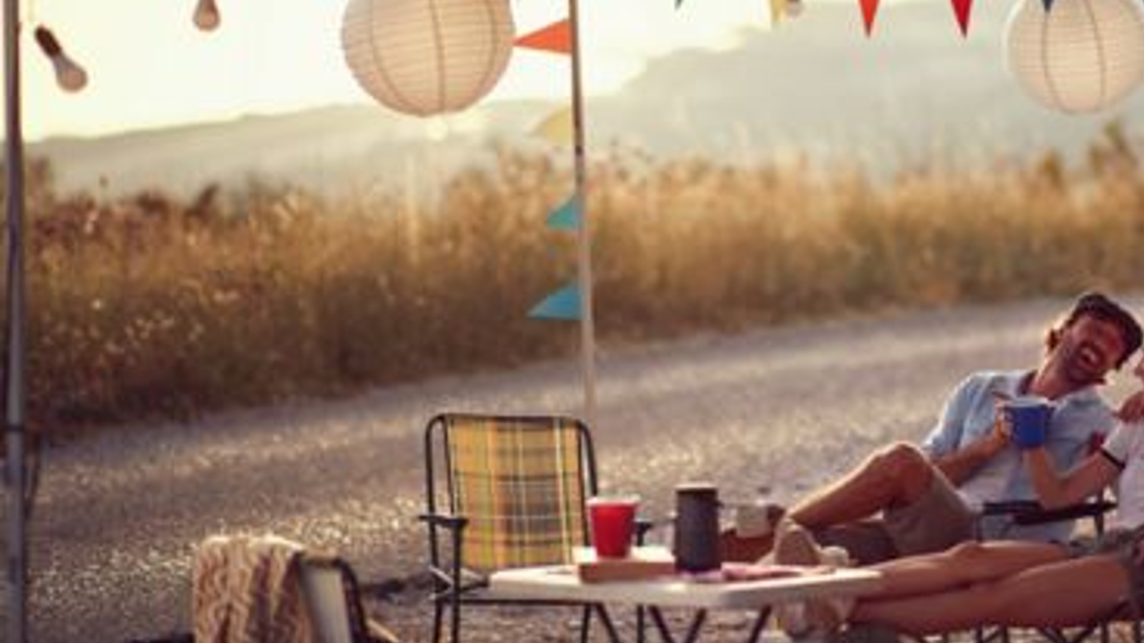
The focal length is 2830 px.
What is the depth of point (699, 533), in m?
5.492
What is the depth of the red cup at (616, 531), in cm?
555.5
